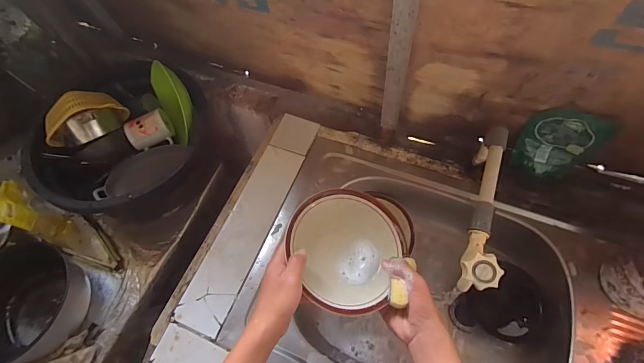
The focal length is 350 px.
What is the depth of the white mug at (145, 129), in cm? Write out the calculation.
Endpoints: (128, 141), (170, 122)
True span ≈ 12.1 cm
Span in the image = √((170 - 128)² + (141 - 122)²) = 46 px
Distance = focal length × true span / span in the image = 350 × 12.1 / 46 = 92.1 cm
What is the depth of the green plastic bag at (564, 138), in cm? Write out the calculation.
Endpoints: (517, 137), (613, 137)
True span ≈ 17.2 cm
Span in the image = 613 - 517 = 96 px
Distance = focal length × true span / span in the image = 350 × 17.2 / 96 = 62.7 cm
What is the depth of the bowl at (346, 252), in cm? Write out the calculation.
Endpoints: (345, 189), (345, 315)
True span ≈ 18.6 cm
Span in the image = 315 - 189 = 126 px
Distance = focal length × true span / span in the image = 350 × 18.6 / 126 = 51.7 cm
